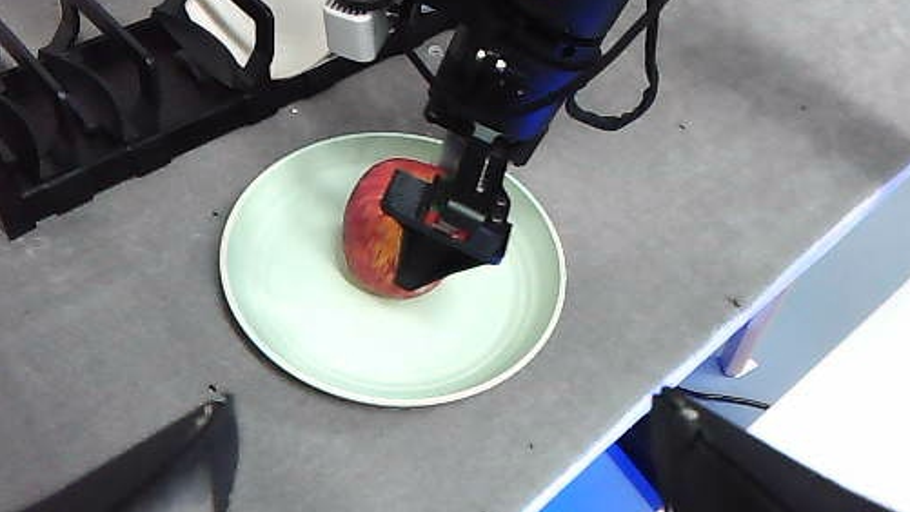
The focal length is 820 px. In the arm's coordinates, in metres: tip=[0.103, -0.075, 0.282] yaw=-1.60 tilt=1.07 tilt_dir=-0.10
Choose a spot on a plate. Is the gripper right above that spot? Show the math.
Plate: at (435, 349)
Where the gripper would land: below the image
Error right in the image ~ 0.028 m
Error up in the image ~ 0.194 m
Image right, in the arm's axes = (cos(yaw), sin(yaw)) = (cos(-1.60), sin(-1.60)) = (-0.029, -1.000)
Image up, in the arm's axes = (-sin(yaw), cos(yaw)) = (1.000, -0.029)
Move = error right * image right + error up * image up = 0.028 * (-0.029, -1.000) + 0.194 * (1.000, -0.029) = (0.193, -0.034) m
Target = tip + move = (0.103, -0.075) + (0.193, -0.034) = (0.296, -0.109) m
Distance to move = sqrt(0.193**2 + (-0.034)**2) = 0.196 m
Lined up (within 0.02 m)? 0.196 >= 0.02, so no
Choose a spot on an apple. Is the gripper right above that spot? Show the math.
Apple: at (373, 236)
Where the gripper would land: below the image
Error right in the image ~ -0.012 m
Error up in the image ~ 0.228 m
Image right, in the arm's axes = (cos(yaw), sin(yaw)) = (cos(-1.60), sin(-1.60)) = (-0.029, -1.000)
Image up, in the arm's axes = (-sin(yaw), cos(yaw)) = (1.000, -0.029)
Move = error right * image right + error up * image up = -0.012 * (-0.029, -1.000) + 0.228 * (1.000, -0.029) = (0.228, 0.005) m
Target = tip + move = (0.103, -0.075) + (0.228, 0.005) = (0.331, -0.070) m
Distance to move = sqrt(0.228**2 + 0.005**2) = 0.228 m
Lined up (within 0.02 m)? 0.228 >= 0.02, so no
